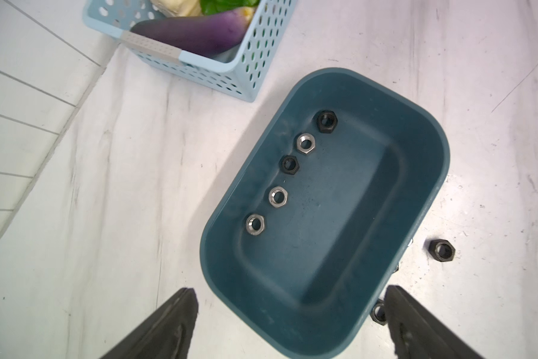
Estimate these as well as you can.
1. aim check on the shiny silver nut at (255, 226), tolerance 3 cm
no
2. How far left/right must the TCP travel to sit in line with the black nut at (442, 251) in centimetres? Number only. Count right as positive.
18.0
3. How far is the black nut at (442, 251) in front of your fingers, counting only the gripper's forward direction in centimetres? Number only.
10.4
